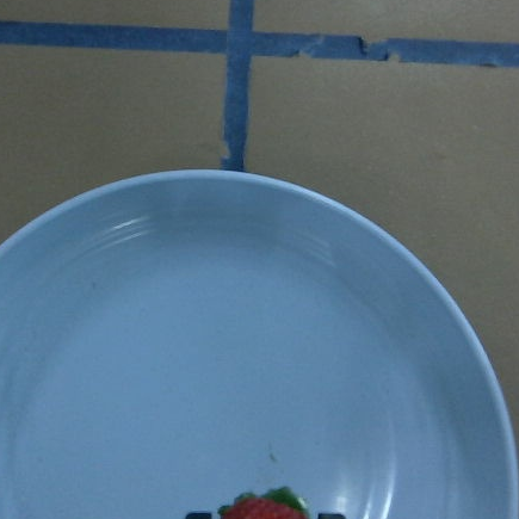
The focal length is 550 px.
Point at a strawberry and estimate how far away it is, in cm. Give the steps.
Pixel: (277, 512)
Opposite edges: (220, 511), (306, 511)
Span in the image = 306 - 220 = 86 px
Physical span ≈ 2.4 cm
Depth = focal length * physical span / span in the image = 550 * 2.4 / 86 = 15.3 cm
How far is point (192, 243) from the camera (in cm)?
20.1
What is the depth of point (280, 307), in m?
0.202
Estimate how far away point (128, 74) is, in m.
0.217
